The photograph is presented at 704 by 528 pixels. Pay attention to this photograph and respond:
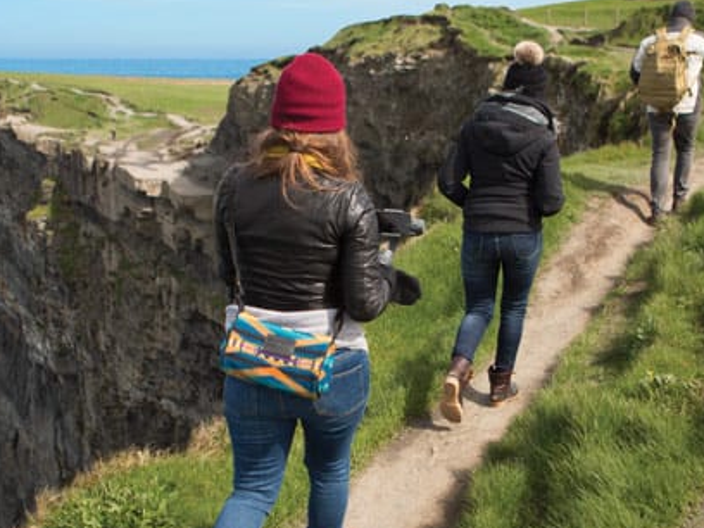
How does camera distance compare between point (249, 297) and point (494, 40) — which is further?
point (494, 40)

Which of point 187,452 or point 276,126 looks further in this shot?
point 187,452

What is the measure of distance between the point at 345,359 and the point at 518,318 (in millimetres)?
3644

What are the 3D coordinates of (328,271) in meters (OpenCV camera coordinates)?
(-0.14, 0.04, 4.26)

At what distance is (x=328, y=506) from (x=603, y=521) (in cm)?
169

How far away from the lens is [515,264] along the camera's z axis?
23.8ft

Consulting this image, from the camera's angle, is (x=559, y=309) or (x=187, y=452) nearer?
(x=187, y=452)

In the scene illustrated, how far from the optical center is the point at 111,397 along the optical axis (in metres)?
37.8

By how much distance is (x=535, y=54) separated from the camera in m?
7.08

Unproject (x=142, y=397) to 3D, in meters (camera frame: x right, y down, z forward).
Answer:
(-10.53, 6.70, 36.67)

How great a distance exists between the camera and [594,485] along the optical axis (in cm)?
487

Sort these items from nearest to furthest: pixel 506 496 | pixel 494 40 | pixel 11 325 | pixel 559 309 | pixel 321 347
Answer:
pixel 321 347 < pixel 506 496 < pixel 559 309 < pixel 494 40 < pixel 11 325

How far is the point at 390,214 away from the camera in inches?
184

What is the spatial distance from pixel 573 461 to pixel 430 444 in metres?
2.31

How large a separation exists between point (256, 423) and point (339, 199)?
1.43 m

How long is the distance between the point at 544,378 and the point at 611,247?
15.2 feet

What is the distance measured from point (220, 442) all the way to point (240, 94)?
32506mm

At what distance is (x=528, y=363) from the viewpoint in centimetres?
903

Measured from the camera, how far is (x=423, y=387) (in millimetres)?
8342

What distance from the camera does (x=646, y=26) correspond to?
1924 inches

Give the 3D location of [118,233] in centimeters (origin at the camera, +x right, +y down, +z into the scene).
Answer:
(-1192, -154, 3710)

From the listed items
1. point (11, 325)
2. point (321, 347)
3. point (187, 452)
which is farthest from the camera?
point (11, 325)

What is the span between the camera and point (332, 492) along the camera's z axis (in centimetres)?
479
